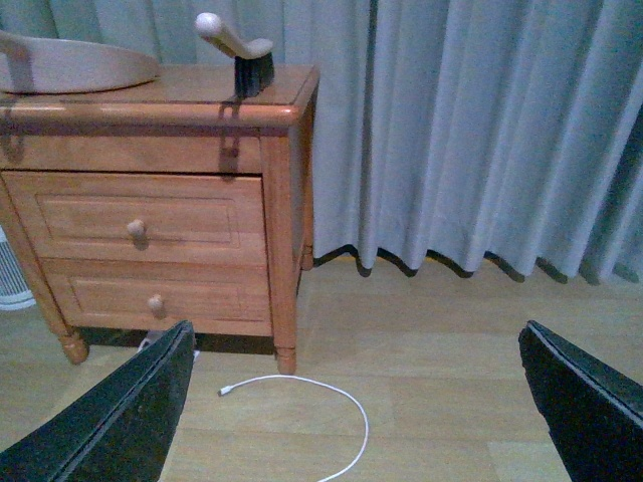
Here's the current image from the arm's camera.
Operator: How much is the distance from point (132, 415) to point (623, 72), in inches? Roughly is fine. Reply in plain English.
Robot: Point (623, 72) lies at a distance from point (132, 415) of about 39 in.
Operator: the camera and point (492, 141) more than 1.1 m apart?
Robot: no
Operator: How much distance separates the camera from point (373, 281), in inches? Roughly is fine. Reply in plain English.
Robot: Relative to the camera, point (373, 281) sits at a depth of 40 in.
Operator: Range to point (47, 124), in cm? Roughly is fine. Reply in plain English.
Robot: The distance from the camera to point (47, 124) is 51 cm.
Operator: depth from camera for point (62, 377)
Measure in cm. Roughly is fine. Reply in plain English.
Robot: Point (62, 377) lies at roughly 75 cm from the camera.
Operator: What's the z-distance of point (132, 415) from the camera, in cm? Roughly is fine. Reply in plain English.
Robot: Relative to the camera, point (132, 415) sits at a depth of 7 cm.
